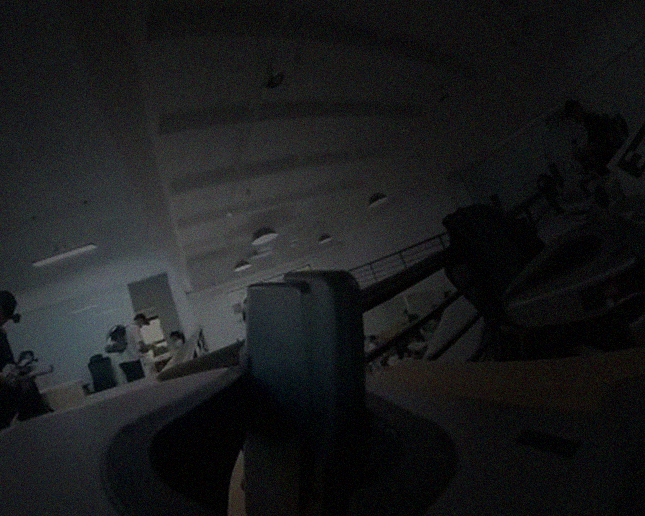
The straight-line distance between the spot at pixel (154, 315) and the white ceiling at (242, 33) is 5.1 m.
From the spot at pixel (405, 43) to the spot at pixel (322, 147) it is 2.7 m.
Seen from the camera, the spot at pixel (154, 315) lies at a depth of 4.4 m.
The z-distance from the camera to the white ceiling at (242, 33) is 1.8 m.
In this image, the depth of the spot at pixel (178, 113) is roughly 2.6 m.
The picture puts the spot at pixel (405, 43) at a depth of 3.0 m.
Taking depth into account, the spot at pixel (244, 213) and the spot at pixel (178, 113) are 3.4 m apart.
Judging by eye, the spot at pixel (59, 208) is 2.7 m from the camera.
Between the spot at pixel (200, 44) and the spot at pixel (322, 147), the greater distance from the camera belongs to the spot at pixel (322, 147).
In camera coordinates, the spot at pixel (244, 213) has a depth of 6.0 m.
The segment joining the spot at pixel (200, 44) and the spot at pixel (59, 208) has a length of 3.5 m.
